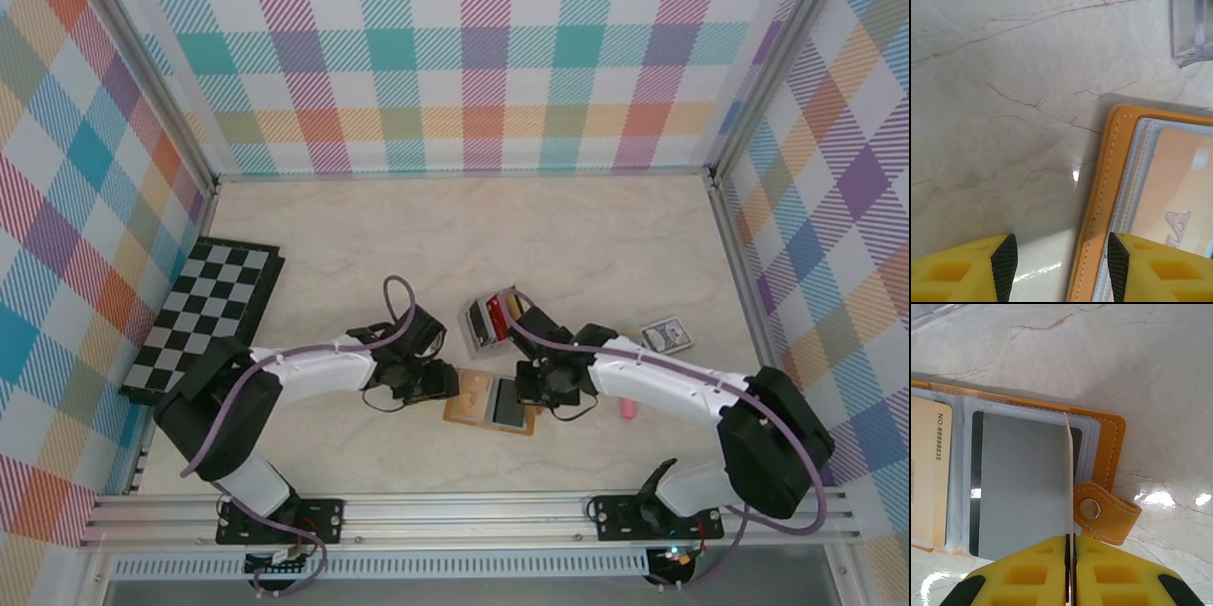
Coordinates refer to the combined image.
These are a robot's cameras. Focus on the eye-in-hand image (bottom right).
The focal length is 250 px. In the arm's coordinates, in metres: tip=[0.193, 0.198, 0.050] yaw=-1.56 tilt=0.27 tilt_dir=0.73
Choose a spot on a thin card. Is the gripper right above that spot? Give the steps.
Thin card: at (1069, 474)
Where the gripper would land: (1079, 517)
Error right in the picture ≈ -0.006 m
Error up in the picture ≈ 0.019 m
Picture right, in the arm's axes = (cos(yaw), sin(yaw)) = (cos(-1.56), sin(-1.56)) = (0.011, -1.000)
Picture up, in the arm's axes = (-sin(yaw), cos(yaw)) = (1.000, 0.011)
Move = error right × picture right + error up × picture up = -0.006 × (0.011, -1.000) + 0.019 × (1.000, 0.011) = (0.019, 0.006) m
New position = tip + move = (0.193, 0.198) + (0.019, 0.006) = (0.212, 0.204) m
Distance to move = √(0.019² + 0.006²) = 0.01992 m
Lined up (within 0.02 m)? 0.01992 < 0.02, so yes
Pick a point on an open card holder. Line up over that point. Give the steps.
Open card holder: at (1111, 439)
Where the gripper would land: (1079, 517)
Error right in the picture ≈ 0.013 m
Error up in the picture ≈ 0.035 m
Picture right, in the arm's axes = (cos(yaw), sin(yaw)) = (cos(-1.56), sin(-1.56)) = (0.011, -1.000)
Picture up, in the arm's axes = (-sin(yaw), cos(yaw)) = (1.000, 0.011)
Move = error right × picture right + error up × picture up = 0.013 × (0.011, -1.000) + 0.035 × (1.000, 0.011) = (0.035, -0.013) m
New position = tip + move = (0.193, 0.198) + (0.035, -0.013) = (0.228, 0.185) m
Distance to move = √(0.035² + (-0.013)²) = 0.037 m
Lined up already (within 0.02 m)? 0.037 ≥ 0.02, so no
